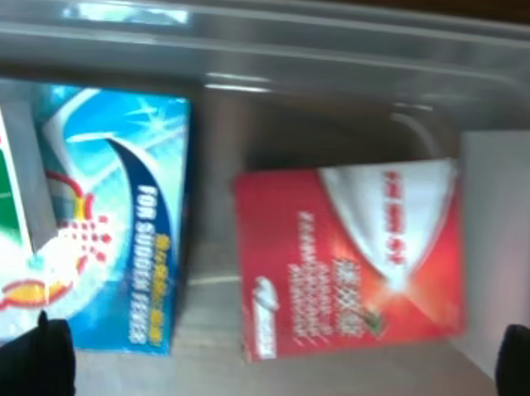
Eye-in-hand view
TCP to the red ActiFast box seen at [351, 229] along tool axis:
8.6 centimetres.
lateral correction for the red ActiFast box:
Right.
